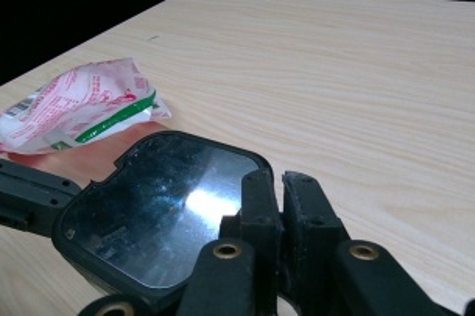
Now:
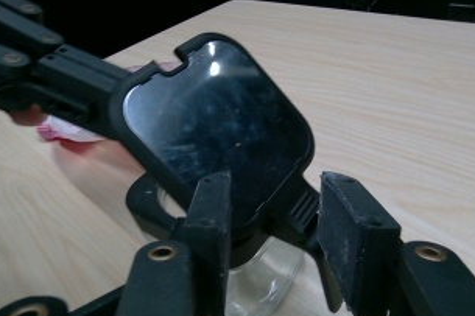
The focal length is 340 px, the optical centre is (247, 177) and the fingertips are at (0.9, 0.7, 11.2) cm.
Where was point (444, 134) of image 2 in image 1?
[429, 125]
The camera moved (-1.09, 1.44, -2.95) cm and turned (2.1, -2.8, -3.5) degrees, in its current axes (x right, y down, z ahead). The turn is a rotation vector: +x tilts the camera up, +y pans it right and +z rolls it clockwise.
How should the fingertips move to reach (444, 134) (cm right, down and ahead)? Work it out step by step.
Same point in image 1: (429, 125)
Lens distortion: small
Corrected for the turn = (429, 125) rotated by (-2.1, 2.8, 3.5) degrees = (453, 148)
Disparity in y = 148 - 134 = 14 px
Pixels from centre = 148 - 177 = -29 px
Depth = (focal length * move down - pixels from centre * move ahead) / disparity = (340 * 1.44 - (-29) * (-2.95)) / 14 = (489.6 - 85.55) / 14 = 404.05 / 14 = 28.9 cm
Right of the camera ~ 16.9 cm
Down from the camera ~ -3.6 cm
From the fingertips = (right, down, depth) - fingertips = (16.9, -3.6, 28.9) - (0.9, 0.7, 11.2) = (16.0, -4.3, 17.7) cm
If I closed now, would that point be between the fingertips? no
